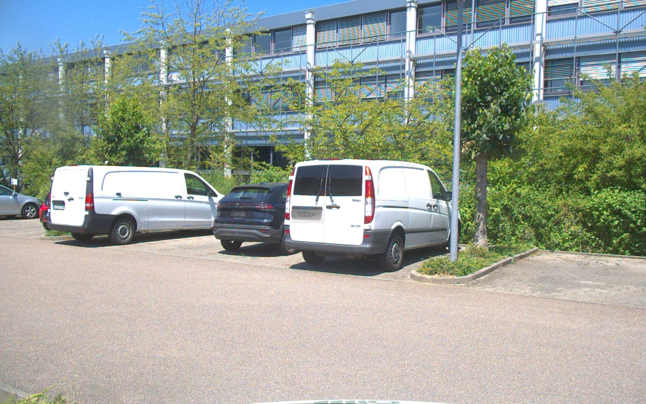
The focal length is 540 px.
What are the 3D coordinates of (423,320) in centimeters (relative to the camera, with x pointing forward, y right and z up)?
(616, 108, -132)

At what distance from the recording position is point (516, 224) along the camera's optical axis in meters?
13.2

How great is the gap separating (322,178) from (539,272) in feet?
13.4

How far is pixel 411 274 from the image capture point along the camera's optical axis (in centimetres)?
905

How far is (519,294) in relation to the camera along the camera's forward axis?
7.64 meters

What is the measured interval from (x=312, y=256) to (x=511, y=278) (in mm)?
3558

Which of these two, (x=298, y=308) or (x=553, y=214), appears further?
(x=553, y=214)

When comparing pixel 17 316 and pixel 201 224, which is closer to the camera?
pixel 17 316

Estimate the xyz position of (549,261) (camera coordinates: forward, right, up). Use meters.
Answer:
(10.83, 4.40, -1.19)

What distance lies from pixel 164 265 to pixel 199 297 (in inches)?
122

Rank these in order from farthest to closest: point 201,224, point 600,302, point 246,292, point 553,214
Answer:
point 201,224, point 553,214, point 246,292, point 600,302

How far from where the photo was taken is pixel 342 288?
26.9 feet

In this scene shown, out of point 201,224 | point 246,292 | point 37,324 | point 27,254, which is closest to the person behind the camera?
point 37,324

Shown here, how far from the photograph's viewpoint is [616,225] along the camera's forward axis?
38.4ft

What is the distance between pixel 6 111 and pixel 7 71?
270 centimetres

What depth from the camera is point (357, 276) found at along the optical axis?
909 centimetres

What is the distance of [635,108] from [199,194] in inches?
443

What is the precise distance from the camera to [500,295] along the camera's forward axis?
7548 millimetres

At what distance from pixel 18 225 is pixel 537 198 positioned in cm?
1735

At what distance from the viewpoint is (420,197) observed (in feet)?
34.1

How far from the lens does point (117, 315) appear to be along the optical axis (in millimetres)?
6497

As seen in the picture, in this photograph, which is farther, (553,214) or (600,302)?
(553,214)

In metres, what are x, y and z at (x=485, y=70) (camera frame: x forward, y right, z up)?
(10.02, 2.91, 2.25)
